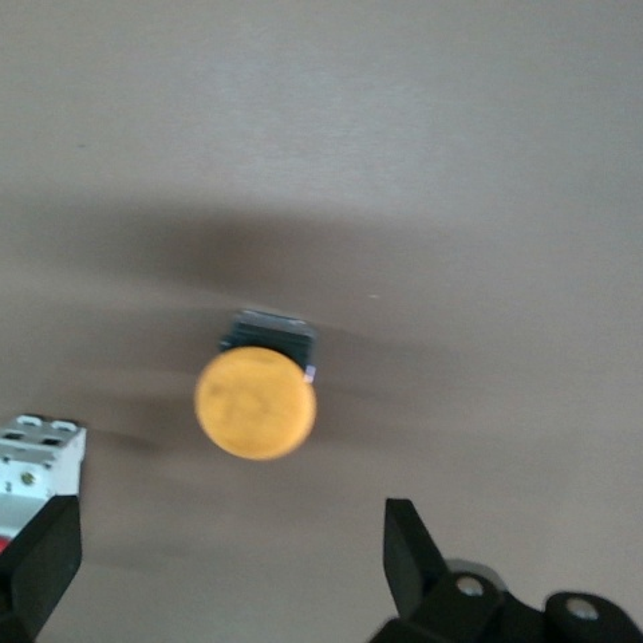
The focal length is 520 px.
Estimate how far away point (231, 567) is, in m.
0.276
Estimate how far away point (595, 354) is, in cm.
24.6
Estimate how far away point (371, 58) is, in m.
0.215
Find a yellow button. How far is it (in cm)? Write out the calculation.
Position in the image: (255, 398)
Edges: (196, 403), (315, 403)
Apparent size = 315 - 196 = 119 px
Real size: about 4.0 cm
Distance = focal length * real size / apparent size = 520 * 4.0 / 119 = 17.5 cm
